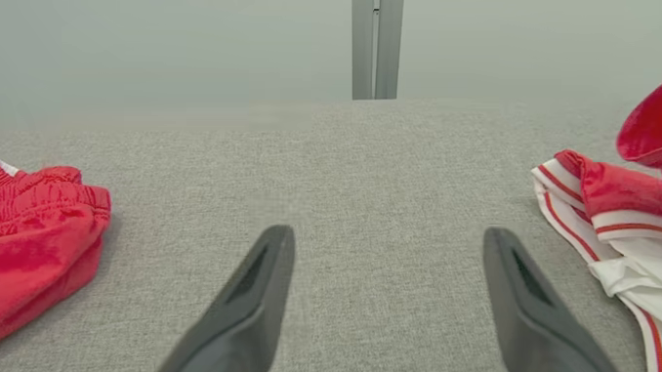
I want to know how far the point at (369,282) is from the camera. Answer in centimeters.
25.1
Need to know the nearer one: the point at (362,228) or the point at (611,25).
point at (362,228)
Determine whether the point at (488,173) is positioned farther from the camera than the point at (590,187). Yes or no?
yes
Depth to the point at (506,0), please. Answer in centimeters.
75.3
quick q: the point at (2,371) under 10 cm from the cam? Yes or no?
no
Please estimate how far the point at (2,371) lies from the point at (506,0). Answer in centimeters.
78.3
